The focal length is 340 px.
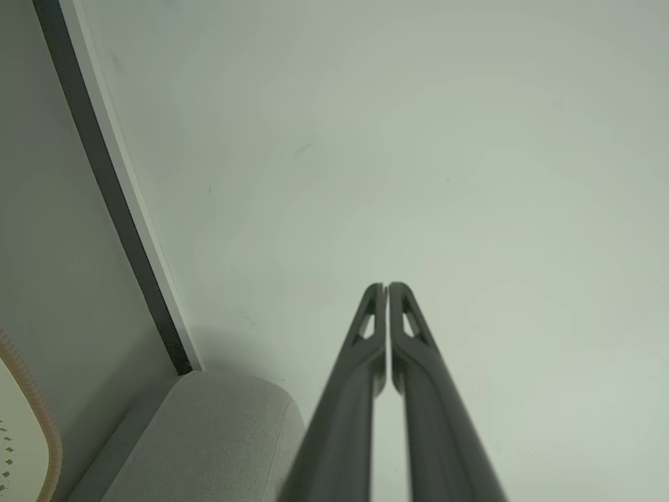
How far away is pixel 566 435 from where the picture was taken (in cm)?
83.5

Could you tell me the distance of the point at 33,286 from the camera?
535 millimetres

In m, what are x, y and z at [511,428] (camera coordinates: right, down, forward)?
(0.482, 0.486, 0.848)

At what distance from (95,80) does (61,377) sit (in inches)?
18.47

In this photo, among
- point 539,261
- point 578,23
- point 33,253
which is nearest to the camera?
point 578,23

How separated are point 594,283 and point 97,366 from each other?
0.96m

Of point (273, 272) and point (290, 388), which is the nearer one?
point (273, 272)

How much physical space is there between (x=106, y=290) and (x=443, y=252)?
0.64 m

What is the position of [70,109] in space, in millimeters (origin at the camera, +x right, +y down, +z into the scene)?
(-425, -229, 593)

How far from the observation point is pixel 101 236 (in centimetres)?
66.2

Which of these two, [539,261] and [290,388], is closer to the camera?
[539,261]

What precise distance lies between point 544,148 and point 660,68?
0.19m

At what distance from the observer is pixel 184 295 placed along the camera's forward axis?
760 millimetres

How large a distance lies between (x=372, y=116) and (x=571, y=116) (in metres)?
0.31

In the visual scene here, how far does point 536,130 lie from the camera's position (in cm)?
51.0

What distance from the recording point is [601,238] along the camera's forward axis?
1.876ft

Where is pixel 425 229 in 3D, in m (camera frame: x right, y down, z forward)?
(0.168, -0.041, 0.616)

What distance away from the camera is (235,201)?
0.64 meters

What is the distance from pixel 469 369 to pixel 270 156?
0.64 m

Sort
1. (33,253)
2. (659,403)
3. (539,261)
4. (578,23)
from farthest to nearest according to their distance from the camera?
(659,403), (539,261), (33,253), (578,23)

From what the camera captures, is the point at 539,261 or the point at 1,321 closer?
the point at 1,321

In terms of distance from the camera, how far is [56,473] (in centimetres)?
38.9

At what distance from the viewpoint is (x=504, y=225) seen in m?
0.59
